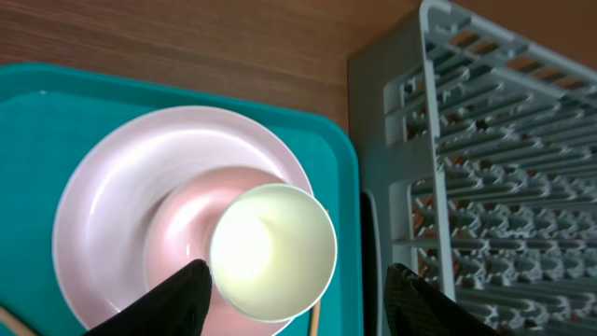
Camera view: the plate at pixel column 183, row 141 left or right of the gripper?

left

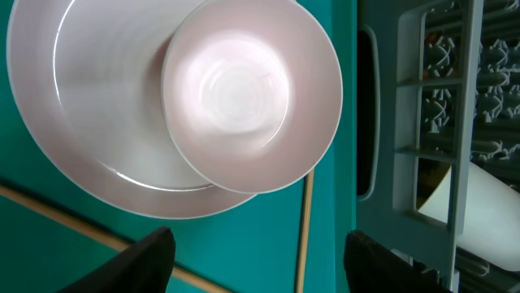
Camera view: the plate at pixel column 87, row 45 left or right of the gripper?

left

